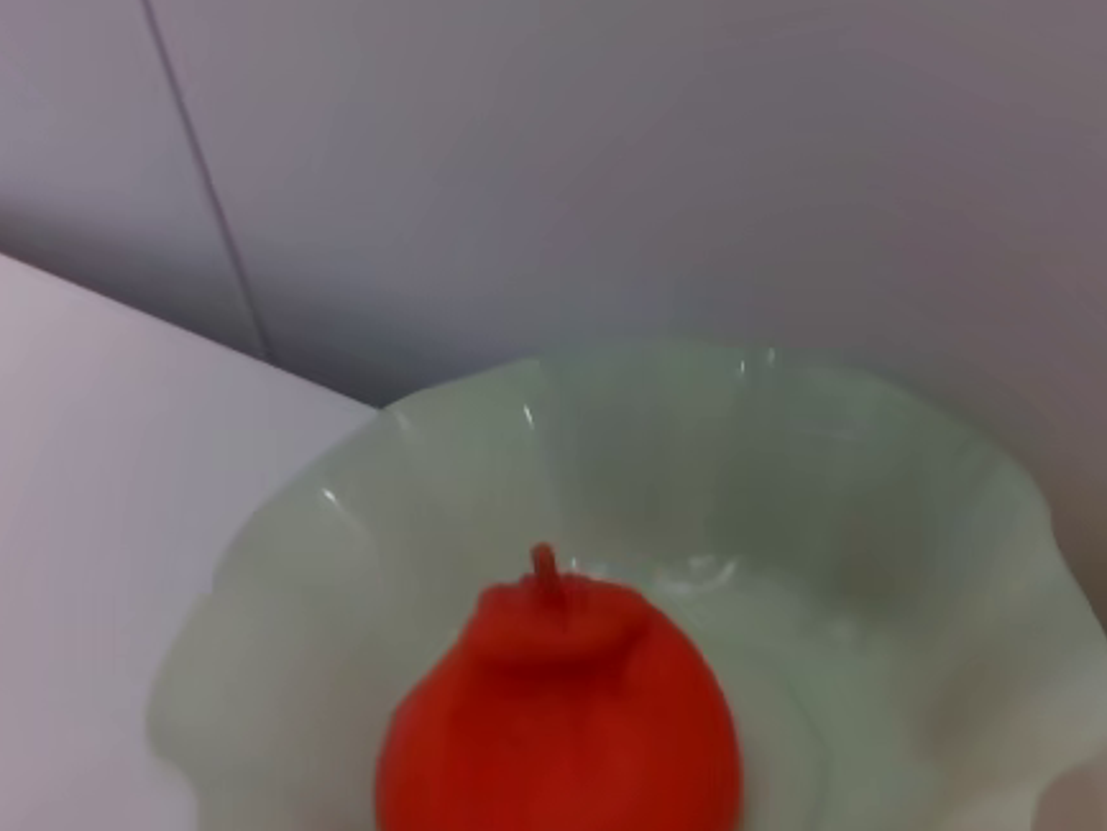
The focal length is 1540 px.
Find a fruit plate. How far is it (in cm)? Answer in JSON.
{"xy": [852, 553], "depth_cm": 42.2}
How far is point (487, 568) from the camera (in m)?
0.431
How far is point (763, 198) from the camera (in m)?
0.401
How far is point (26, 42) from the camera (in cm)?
52.5
